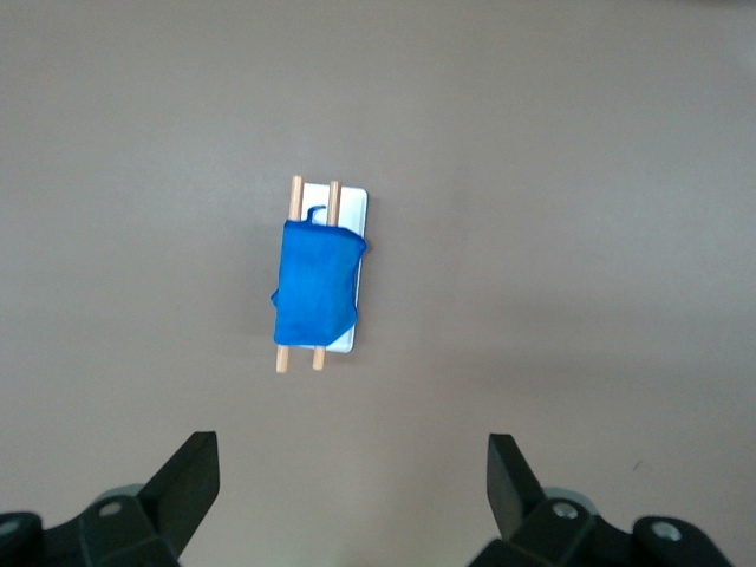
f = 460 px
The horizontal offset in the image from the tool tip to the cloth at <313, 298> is 7 centimeters to the left.
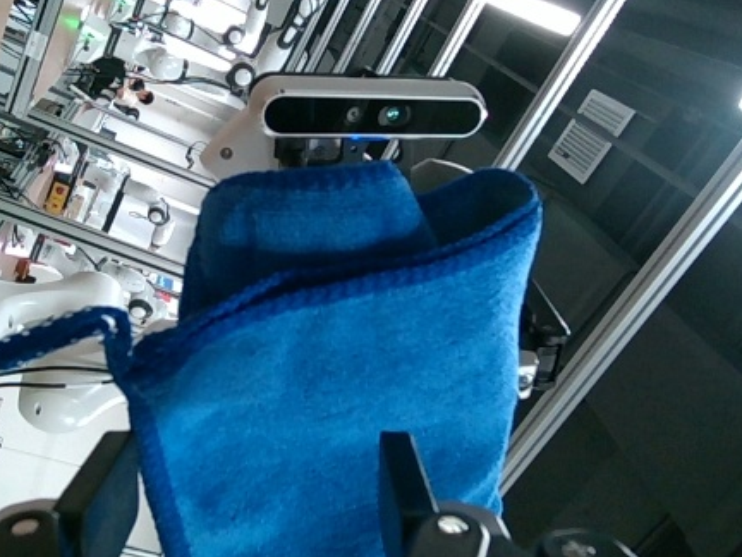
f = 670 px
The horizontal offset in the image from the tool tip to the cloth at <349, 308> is 2 centimeters to the right.
